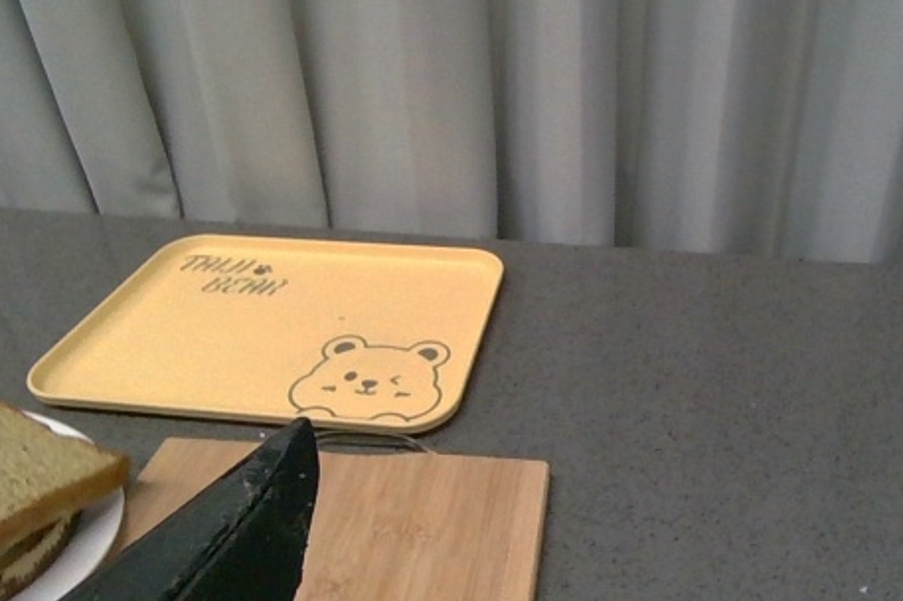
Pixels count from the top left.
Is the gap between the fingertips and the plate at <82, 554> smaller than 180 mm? no
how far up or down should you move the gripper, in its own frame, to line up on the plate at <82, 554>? 270 mm down
